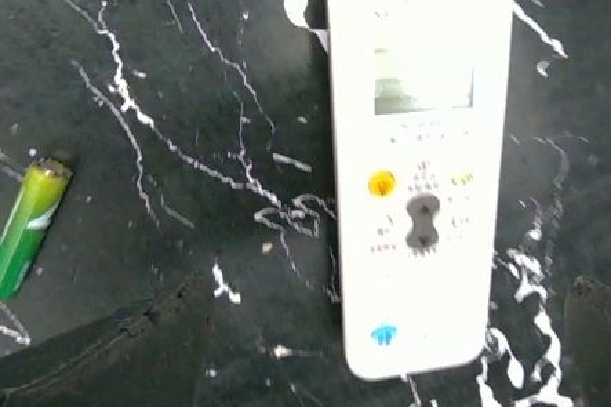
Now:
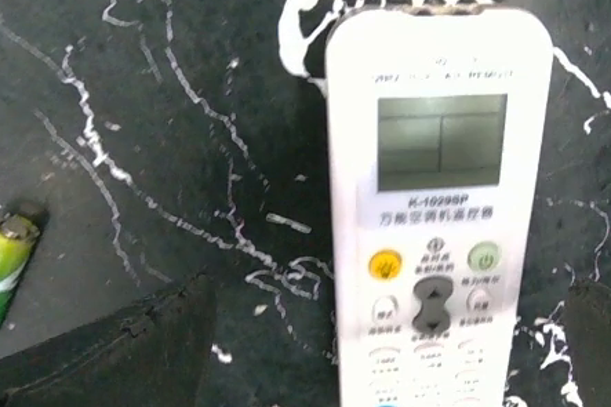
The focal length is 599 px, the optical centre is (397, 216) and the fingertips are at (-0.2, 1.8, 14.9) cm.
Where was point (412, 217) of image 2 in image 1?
[403, 139]
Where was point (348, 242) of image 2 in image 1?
[348, 164]
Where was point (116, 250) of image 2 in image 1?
[139, 192]
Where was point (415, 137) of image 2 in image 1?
[404, 69]
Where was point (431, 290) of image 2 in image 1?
[421, 206]
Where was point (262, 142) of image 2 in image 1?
[270, 88]
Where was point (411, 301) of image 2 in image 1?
[405, 218]
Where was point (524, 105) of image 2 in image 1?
[492, 38]
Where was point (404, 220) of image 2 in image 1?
[397, 141]
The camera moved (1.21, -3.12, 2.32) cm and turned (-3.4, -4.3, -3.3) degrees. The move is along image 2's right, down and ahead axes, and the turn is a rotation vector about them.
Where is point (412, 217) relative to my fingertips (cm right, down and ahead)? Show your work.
Same point in image 1: (403, 139)
Lens distortion: small
Corrected for the turn = (403, 139) rotated by (3.4, 4.3, 3.3) degrees = (454, 104)
Parallax in y = 104 - 217 = -113 px
Pixels from centre = 104 - 216 = -112 px
Depth = (focal length * move down - pixels from centre * move ahead) / parallax = (599 * (-3.12) - (-112) * 2.32) / (-113) = (-1868.88 - (-259.84)) / (-113) = -1609.04 / (-113) = 14.2 cm
Right of the camera = (x - centre x) * depth / focal length = (412 - 397) * 14.2 / 599 = 0.4 cm
Down from the camera = (y - centre y) * depth / focal length = (217 - 216) * 14.2 / 599 = 0.0 cm
Offset = (right, down, depth) - fingertips = (0.4, 0.0, 14.2) - (-0.2, 1.8, 14.9) = (0.6, -1.8, -0.7) cm
Would closing now pinch that exact spot? maybe
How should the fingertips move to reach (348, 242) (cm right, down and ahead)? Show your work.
Same point in image 1: (348, 164)
Lens distortion: small
Corrected for the turn = (348, 164) rotated by (3.4, 4.3, 3.3) degrees = (397, 127)
Parallax in y = 127 - 242 = -115 px
Pixels from centre = 127 - 216 = -89 px
Depth = (focal length * move down - pixels from centre * move ahead) / parallax = (599 * (-3.12) - (-89) * 2.32) / (-115) = (-1868.88 - (-206.48)) / (-115) = -1662.4 / (-115) = 14.5 cm
Right of the camera = (x - centre x) * depth / focal length = (348 - 397) * 14.5 / 599 = -1.2 cm
Down from the camera = (y - centre y) * depth / focal length = (242 - 216) * 14.5 / 599 = 0.6 cm
Offset = (right, down, depth) - fingertips = (-1.2, 0.6, 14.5) - (-0.2, 1.8, 14.9) = (-1.0, -1.2, -0.4) cm
Would closing now pinch that exact spot? maybe
